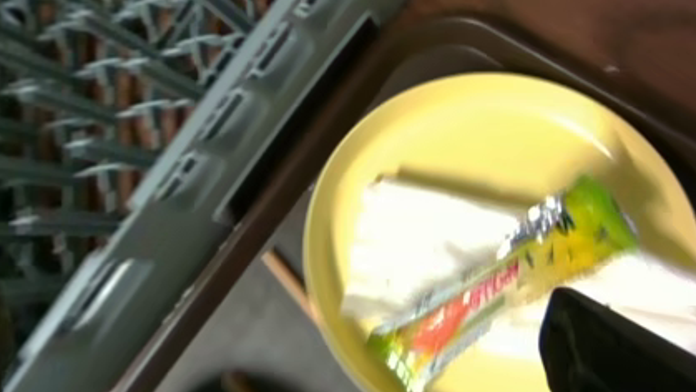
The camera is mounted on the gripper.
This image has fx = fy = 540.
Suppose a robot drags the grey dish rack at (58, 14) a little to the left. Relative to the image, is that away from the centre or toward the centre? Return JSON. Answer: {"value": "away from the centre"}
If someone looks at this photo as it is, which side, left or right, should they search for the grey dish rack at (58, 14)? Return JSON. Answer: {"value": "left"}
